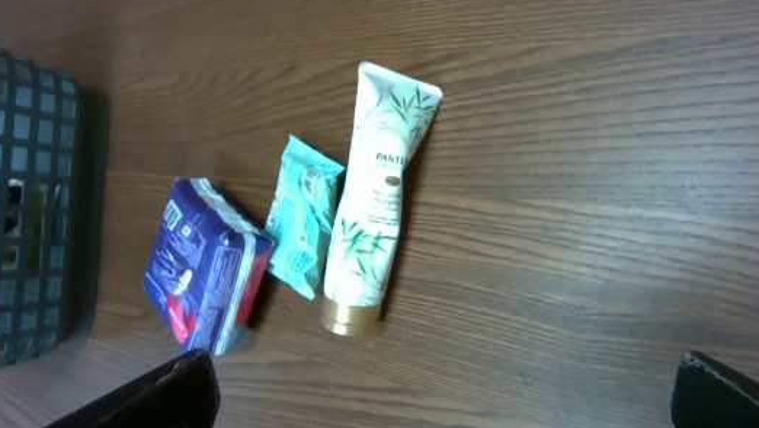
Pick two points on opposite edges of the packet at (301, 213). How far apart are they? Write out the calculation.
Real size ≈ 12.4 cm
Edge pixels: (286, 283), (315, 151)
Size in the image = sqrt((315 - 286)^2 + (283 - 151)^2) = 135 px
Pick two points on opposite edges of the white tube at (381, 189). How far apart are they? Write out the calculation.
Real size ≈ 21.0 cm
Edge pixels: (358, 334), (401, 74)
Size in the image = sqrt((401 - 358)^2 + (334 - 74)^2) = 264 px
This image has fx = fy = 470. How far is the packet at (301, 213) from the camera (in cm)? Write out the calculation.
Depth = focal length * real size / size in the image = 470 * 12.4 / 135 = 43.2 cm
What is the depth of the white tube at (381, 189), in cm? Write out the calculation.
Depth = focal length * real size / size in the image = 470 * 21.0 / 264 = 37.4 cm
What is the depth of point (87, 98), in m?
0.615
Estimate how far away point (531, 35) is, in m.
0.370
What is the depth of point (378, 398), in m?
0.405
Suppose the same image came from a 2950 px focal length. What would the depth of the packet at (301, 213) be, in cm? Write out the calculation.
Depth = focal length * real size / size in the image = 2950 * 12.4 / 135 = 271.0 cm
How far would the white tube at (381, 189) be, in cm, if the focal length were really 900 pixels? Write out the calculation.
Depth = focal length * real size / size in the image = 900 * 21.0 / 264 = 71.6 cm
